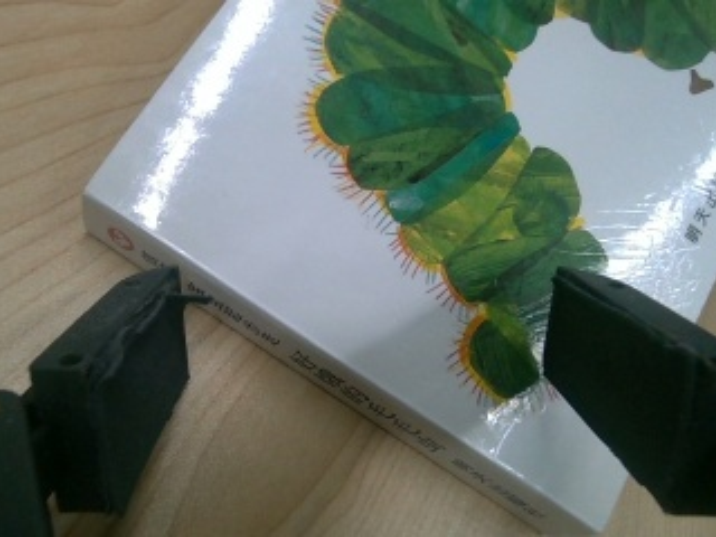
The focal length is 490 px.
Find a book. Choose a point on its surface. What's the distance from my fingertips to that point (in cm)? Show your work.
Where the fingertips would meet: pixel (355, 300), depth: about 11.4 cm
Book: pixel (383, 155), depth: about 10.4 cm
Forward = object depth - fingertip depth = 10.4 - 11.4 = -1.0 cm
Right of the fingertips: about 0.5 cm
Down from the fingertips: about -3.2 cm
Straight-line distance = sqrt(forward^2 + right^2 + down^2) = sqrt((-1.0)^2 + 0.5^2 + (-3.2)^2) = 3.4 cm
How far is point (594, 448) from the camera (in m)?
0.097
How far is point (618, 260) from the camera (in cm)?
10.6
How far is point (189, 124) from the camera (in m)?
0.109
